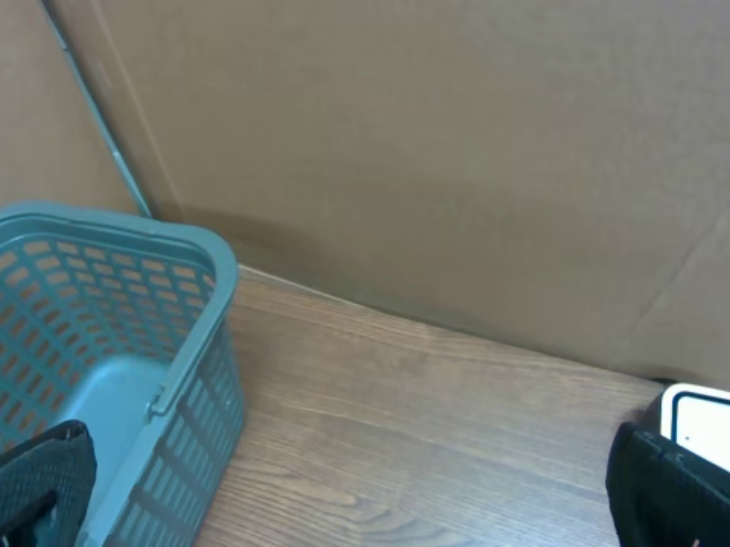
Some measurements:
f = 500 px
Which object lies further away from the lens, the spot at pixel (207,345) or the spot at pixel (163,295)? My answer is the spot at pixel (163,295).
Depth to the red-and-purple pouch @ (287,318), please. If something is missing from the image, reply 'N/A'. N/A
